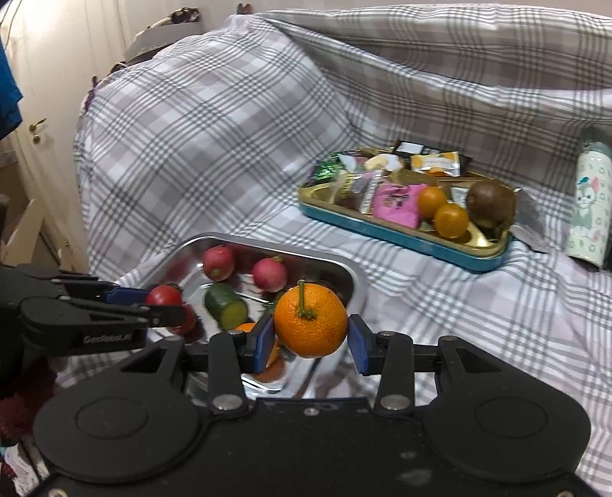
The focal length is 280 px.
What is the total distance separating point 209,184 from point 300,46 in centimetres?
34.9

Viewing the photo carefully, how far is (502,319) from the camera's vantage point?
229mm

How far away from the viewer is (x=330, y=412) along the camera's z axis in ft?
0.179

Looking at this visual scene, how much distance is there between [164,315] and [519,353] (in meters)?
0.307

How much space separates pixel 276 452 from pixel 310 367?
19.6 centimetres

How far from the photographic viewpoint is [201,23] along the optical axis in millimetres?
666

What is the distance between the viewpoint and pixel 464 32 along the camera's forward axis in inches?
10.48

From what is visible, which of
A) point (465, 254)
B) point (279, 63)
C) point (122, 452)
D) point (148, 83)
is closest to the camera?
point (122, 452)

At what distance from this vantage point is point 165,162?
36.5cm

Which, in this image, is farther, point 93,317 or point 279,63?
point 279,63

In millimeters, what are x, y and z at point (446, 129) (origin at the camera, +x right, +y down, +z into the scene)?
(227, -205, 416)

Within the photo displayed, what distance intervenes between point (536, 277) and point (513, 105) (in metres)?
0.231

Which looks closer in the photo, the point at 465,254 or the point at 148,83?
the point at 465,254

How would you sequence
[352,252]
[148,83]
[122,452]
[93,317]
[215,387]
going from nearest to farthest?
[122,452]
[215,387]
[93,317]
[352,252]
[148,83]

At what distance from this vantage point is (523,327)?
214mm

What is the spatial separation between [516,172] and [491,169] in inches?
1.74

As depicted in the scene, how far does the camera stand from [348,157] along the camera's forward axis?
1.440 ft

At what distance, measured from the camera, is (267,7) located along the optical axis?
0.498m

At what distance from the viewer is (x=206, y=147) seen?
392 mm

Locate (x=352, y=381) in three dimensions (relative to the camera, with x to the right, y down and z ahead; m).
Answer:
(0.031, 0.107, 0.213)

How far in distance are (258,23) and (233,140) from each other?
0.349 meters

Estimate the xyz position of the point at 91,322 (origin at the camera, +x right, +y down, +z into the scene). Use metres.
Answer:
(-0.126, 0.041, 0.122)

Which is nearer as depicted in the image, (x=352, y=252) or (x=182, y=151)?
(x=352, y=252)
